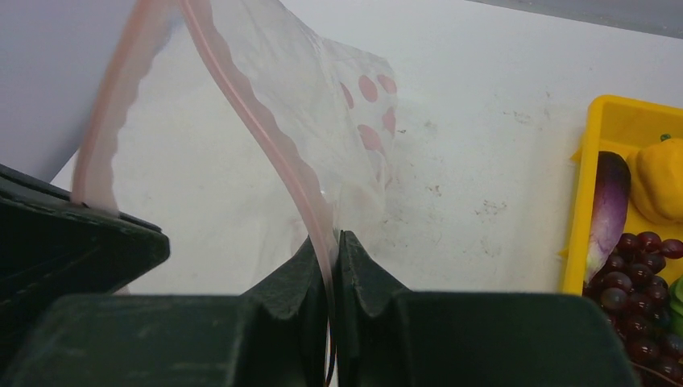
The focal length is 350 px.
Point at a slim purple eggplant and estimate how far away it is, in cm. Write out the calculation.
Location: (613, 177)
Edge pixels: (592, 216), (625, 220)
Size in the image = sqrt((625 - 592)**2 + (220 - 216)**2) = 33 px
Actual size ~ 3.2 cm
Distance from the camera = focal length * actual size / size in the image = 350 * 3.2 / 33 = 33.9 cm
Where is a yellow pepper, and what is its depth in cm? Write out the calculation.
Location: (656, 163)
Edge pixels: (654, 144), (654, 222)
Size in the image = 222 - 144 = 78 px
Actual size ~ 8.3 cm
Distance from the camera = focal length * actual size / size in the image = 350 * 8.3 / 78 = 37.2 cm
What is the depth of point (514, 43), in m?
0.521
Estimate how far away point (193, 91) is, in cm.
55.3
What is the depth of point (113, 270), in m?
0.135
